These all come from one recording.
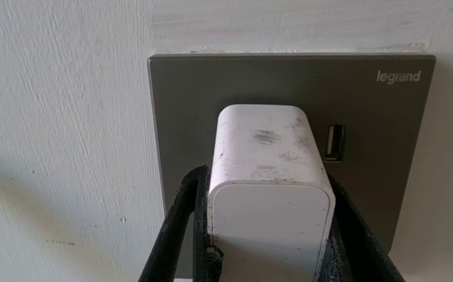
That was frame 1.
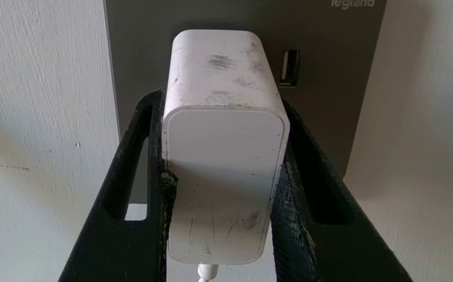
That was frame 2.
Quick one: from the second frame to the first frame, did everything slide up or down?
down
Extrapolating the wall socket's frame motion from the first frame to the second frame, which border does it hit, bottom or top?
top
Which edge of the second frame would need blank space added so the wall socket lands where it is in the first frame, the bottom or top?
top
